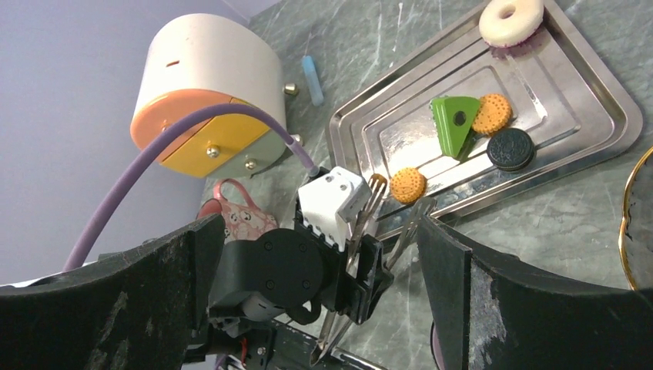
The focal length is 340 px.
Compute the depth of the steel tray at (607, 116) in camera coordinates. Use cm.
32.4 centimeters
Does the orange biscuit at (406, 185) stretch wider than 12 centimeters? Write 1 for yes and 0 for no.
0
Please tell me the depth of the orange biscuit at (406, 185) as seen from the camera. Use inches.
17.2 inches
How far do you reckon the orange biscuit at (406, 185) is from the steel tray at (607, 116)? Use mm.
217 millimeters
